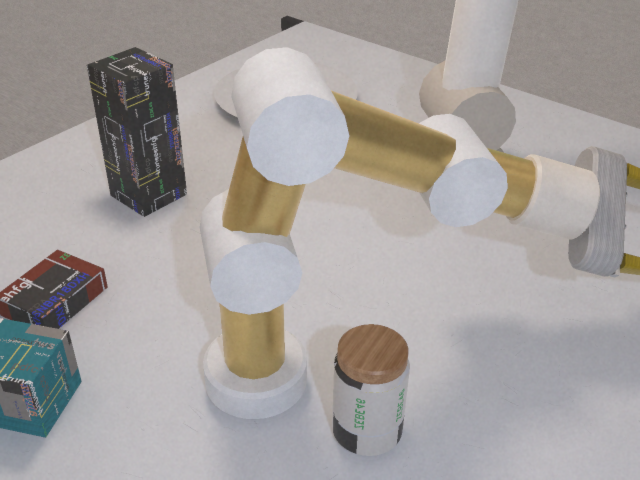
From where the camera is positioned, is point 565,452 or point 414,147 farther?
point 565,452

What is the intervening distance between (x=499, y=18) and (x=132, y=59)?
427mm

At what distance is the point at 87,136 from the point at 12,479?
58.7 centimetres

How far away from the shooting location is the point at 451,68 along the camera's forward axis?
947 millimetres

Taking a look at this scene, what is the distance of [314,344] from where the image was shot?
0.796 metres

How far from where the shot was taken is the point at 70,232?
0.942m

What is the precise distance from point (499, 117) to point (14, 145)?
2408 mm

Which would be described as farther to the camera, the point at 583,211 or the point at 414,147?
the point at 583,211

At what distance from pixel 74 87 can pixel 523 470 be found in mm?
3029

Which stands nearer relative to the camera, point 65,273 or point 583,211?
point 583,211

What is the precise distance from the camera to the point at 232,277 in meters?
0.617

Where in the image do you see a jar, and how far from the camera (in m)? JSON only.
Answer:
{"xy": [370, 389], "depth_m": 0.630}

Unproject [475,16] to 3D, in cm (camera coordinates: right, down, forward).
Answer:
(17.9, -25.7, 89.4)

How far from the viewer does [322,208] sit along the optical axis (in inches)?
38.91

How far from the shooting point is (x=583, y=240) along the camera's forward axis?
73.1 centimetres

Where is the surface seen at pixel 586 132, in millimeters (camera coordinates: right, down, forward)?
(395, -159, 1152)

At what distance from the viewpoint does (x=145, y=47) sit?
365.1 cm

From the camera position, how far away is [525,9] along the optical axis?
4.092m
